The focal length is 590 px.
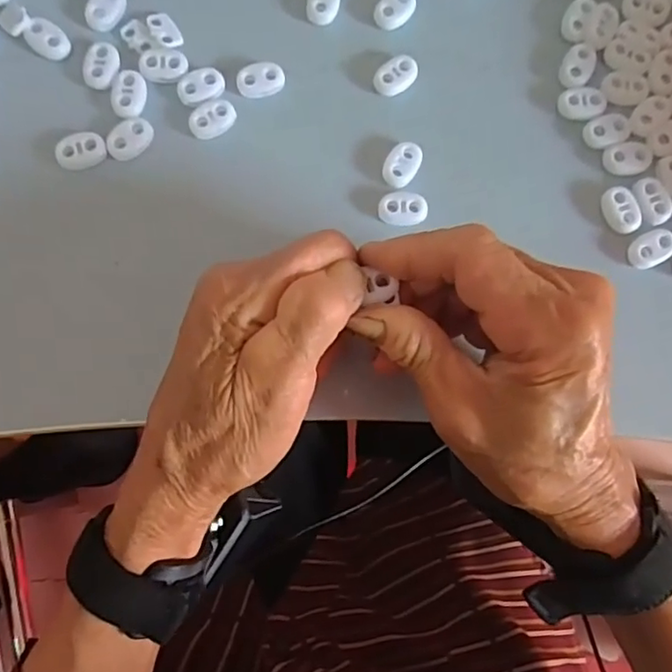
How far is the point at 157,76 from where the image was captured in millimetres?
275

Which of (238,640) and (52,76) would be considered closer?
(52,76)

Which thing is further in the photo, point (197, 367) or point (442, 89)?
point (442, 89)

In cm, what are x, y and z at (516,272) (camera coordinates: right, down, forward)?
(5.8, -2.0, 19.0)

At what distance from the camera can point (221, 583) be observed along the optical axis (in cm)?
37.3

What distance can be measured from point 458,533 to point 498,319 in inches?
9.97

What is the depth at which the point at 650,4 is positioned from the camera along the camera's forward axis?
0.292 meters

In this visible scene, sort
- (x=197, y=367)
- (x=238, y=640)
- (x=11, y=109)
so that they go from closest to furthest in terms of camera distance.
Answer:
1. (x=197, y=367)
2. (x=11, y=109)
3. (x=238, y=640)

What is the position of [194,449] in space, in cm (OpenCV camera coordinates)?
(-4.8, 3.9, 19.9)

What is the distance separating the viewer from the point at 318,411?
250mm

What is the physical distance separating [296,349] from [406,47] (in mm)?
178

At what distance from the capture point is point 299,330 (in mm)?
192

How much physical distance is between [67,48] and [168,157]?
6.7 cm

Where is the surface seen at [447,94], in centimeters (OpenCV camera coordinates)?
(5.3, -11.4, 28.6)

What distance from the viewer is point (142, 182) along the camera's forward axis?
0.271m

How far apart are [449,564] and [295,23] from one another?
33.0cm

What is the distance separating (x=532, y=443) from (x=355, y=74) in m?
0.191

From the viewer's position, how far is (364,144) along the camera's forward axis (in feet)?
0.921

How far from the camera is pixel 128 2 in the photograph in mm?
280

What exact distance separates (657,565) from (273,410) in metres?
0.150

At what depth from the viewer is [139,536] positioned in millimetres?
207

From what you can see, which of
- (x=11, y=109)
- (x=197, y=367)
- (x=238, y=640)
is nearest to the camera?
(x=197, y=367)

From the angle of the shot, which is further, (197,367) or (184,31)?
(184,31)
